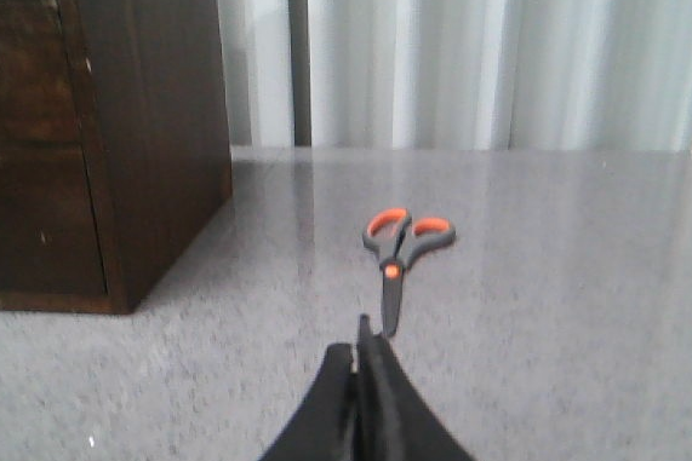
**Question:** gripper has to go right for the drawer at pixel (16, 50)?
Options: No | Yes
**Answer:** No

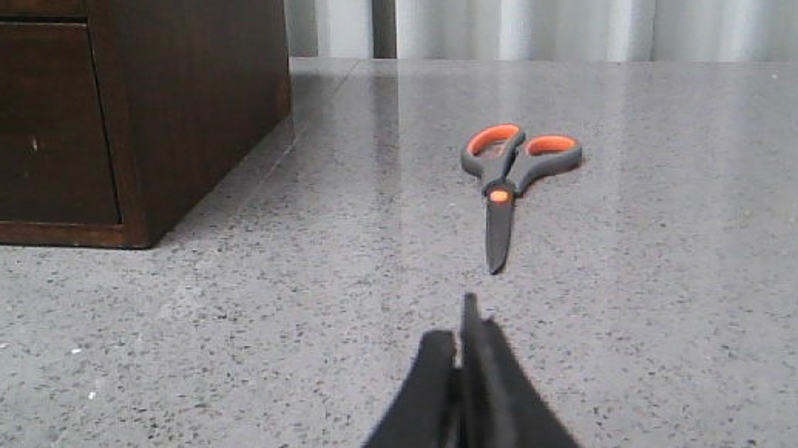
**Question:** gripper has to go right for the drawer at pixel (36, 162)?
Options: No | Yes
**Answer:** No

